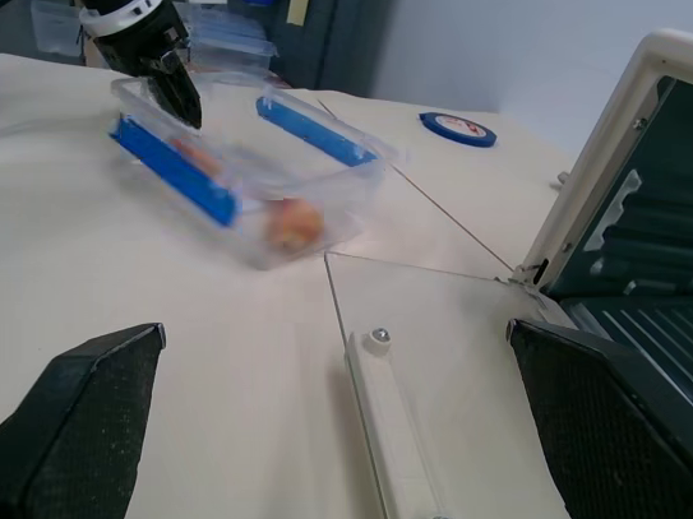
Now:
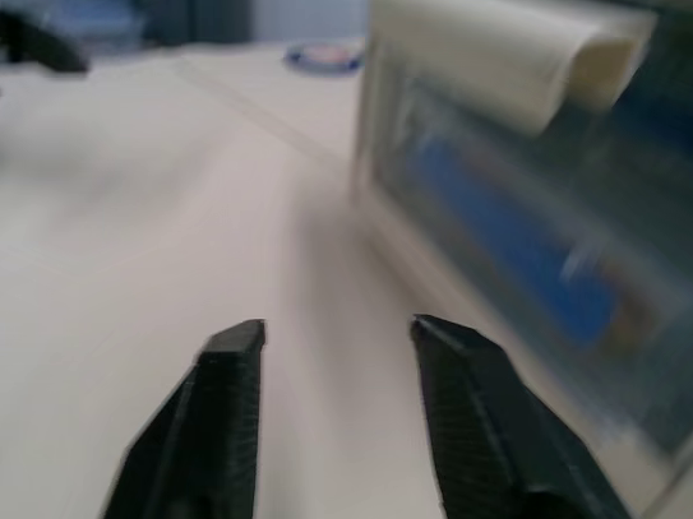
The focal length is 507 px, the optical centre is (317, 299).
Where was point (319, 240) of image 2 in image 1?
[479, 317]
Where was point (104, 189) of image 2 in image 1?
hidden
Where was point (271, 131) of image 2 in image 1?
[417, 192]
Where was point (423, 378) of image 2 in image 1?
on the gripper
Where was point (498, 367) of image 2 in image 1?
on the gripper
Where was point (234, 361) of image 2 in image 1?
on the gripper
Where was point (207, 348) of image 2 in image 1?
on the gripper
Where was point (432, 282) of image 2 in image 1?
hidden
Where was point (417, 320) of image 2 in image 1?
on the gripper
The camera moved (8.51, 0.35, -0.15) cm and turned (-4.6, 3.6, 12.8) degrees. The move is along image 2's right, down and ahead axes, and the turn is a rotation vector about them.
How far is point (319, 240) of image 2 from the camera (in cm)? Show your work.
In image 1: (479, 317)
Lens distortion: small
Without the rotation = (479, 317) rotated by (4.6, -3.6, -12.8) degrees = (441, 244)
Parallax in x = 441 - 319 = 122 px
Pixels from centre = 441 - 317 = 124 px
Depth = (focal length * move right - pixels from centre * move ahead) / parallax = (507 * 8.51 - 124 * (-0.15)) / 122 = (4314.57 - (-18.6)) / 122 = 4333.17 / 122 = 35.5 cm
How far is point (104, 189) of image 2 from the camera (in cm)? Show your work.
In image 1: hidden, so can't triangulate
Estimated depth: about 39.8 cm
